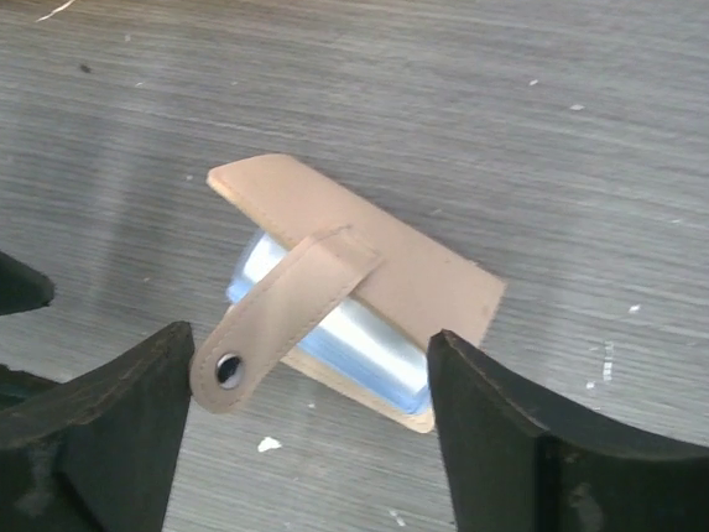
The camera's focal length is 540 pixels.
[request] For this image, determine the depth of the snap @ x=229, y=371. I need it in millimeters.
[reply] Along the camera's viewing axis, the snap @ x=229, y=371 is 134mm out.
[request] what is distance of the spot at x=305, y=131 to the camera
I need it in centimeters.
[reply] In this image, the depth of the spot at x=305, y=131 is roughly 25.1cm.
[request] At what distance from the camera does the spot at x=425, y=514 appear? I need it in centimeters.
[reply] From the viewpoint of this photo, the spot at x=425, y=514 is 23.5cm away.
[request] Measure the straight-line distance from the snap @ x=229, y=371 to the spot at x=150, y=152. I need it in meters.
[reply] Measured point to point, the snap @ x=229, y=371 and the spot at x=150, y=152 are 0.161m apart.
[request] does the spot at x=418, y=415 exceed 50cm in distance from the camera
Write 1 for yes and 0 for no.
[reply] 0
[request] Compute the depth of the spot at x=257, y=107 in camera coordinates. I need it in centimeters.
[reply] Relative to the camera, the spot at x=257, y=107 sits at a depth of 25.3cm.
